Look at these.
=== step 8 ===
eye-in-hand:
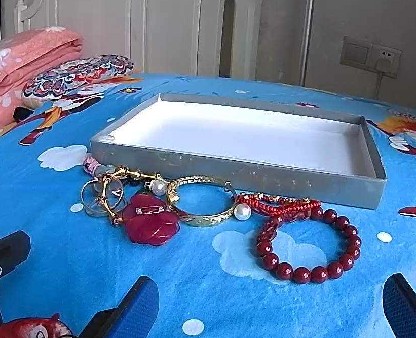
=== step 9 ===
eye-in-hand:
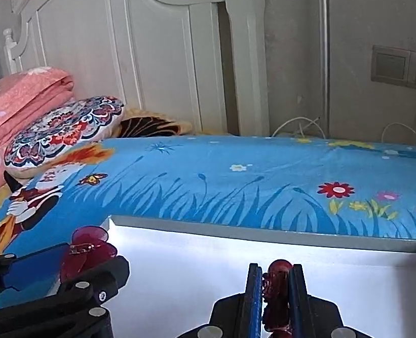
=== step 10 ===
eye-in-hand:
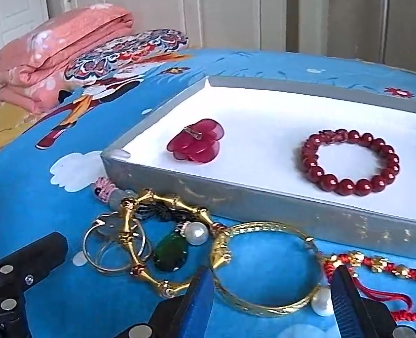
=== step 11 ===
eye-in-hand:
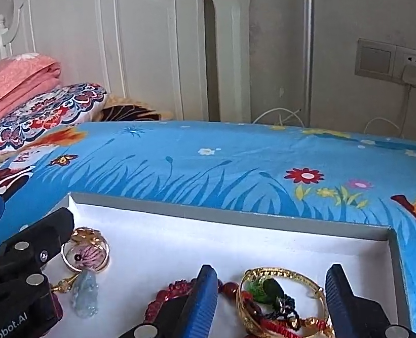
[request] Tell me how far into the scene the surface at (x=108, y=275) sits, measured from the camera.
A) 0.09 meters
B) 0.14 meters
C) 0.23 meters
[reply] C)
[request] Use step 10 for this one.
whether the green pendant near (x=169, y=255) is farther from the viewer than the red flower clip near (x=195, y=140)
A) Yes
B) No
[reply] B)
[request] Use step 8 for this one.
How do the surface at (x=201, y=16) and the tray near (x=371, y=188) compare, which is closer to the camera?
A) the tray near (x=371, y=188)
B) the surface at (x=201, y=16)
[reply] A)
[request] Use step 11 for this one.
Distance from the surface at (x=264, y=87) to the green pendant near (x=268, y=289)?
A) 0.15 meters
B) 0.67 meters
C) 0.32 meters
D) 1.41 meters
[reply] B)
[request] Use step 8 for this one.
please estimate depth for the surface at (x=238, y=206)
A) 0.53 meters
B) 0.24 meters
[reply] B)
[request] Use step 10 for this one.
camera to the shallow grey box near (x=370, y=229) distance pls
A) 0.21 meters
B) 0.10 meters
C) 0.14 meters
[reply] C)
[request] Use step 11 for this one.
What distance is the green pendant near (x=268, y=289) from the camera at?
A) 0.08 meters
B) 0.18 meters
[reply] B)
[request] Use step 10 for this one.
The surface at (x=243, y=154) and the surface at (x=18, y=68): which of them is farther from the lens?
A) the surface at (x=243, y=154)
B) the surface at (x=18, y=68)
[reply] B)
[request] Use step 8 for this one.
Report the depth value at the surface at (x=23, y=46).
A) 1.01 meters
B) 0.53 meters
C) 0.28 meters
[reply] A)
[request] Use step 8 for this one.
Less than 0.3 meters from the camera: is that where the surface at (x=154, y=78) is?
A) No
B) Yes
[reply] A)
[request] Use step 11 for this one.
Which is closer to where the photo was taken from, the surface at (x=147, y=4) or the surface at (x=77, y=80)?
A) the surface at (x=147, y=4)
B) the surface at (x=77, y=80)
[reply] A)
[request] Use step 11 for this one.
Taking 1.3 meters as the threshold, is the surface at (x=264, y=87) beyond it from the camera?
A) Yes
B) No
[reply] B)
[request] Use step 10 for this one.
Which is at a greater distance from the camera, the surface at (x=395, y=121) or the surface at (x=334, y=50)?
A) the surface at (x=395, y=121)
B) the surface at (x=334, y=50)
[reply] B)
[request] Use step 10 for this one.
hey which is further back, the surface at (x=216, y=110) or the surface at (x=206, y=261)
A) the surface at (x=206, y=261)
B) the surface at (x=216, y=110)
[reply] B)
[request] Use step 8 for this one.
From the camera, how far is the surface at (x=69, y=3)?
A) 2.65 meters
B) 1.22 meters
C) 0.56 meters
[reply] B)
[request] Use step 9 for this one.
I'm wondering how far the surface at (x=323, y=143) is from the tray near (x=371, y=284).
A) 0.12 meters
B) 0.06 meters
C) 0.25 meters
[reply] C)
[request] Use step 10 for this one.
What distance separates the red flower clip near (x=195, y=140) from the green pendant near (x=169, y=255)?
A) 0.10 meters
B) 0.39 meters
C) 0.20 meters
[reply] A)
